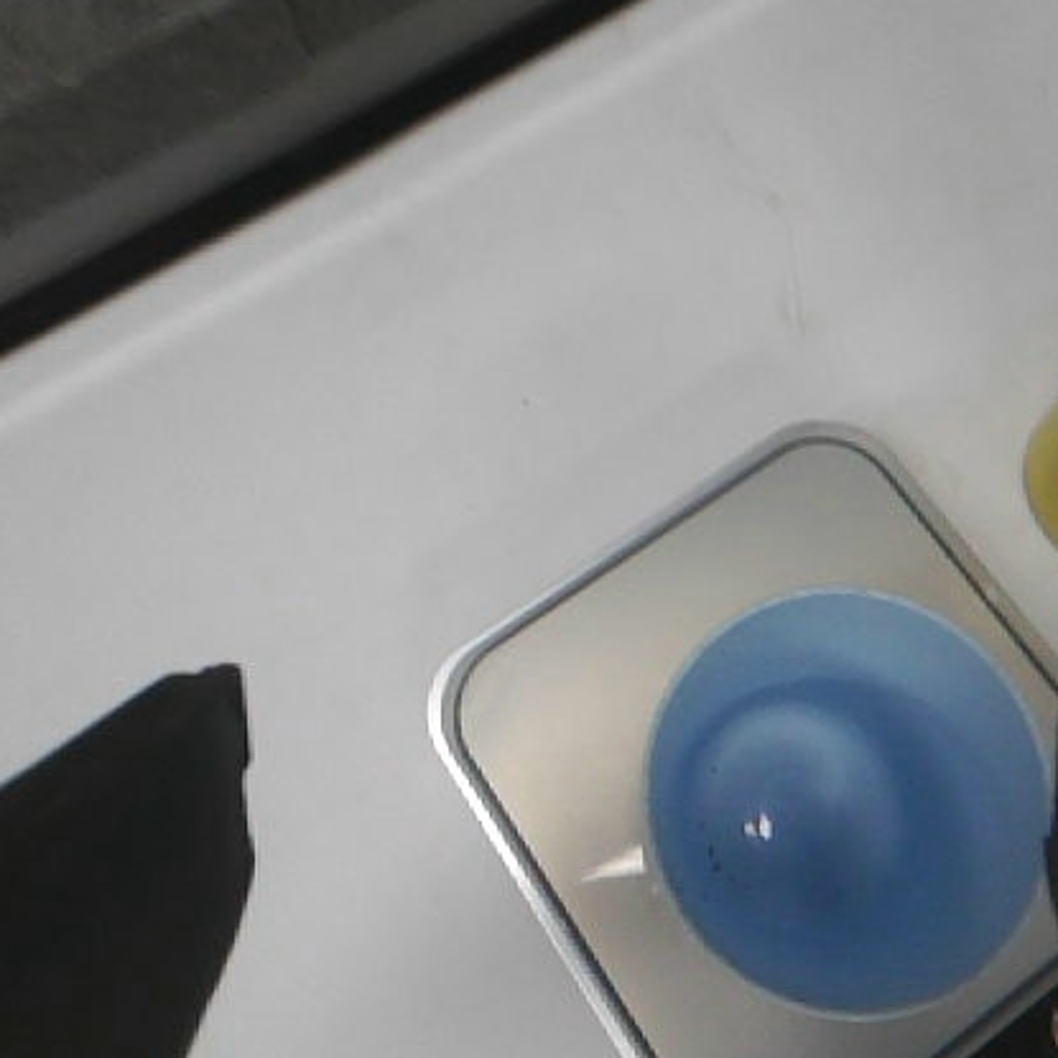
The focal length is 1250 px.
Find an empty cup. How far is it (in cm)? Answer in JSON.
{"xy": [847, 834], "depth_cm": 28.7}
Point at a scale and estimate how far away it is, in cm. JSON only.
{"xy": [569, 748], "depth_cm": 30.5}
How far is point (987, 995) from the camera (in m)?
0.292
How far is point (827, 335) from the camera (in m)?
0.385
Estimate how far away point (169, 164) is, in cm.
36.4
